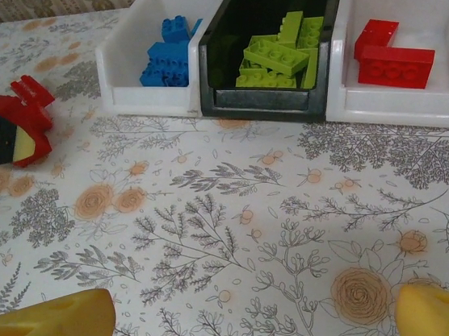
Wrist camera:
In this camera frame, the fingers aim at the bins @ [265, 103] once they move up.
The forward offset of the bins @ [265, 103] from the gripper's fingertips along the approach axis is twenty-two centimetres.
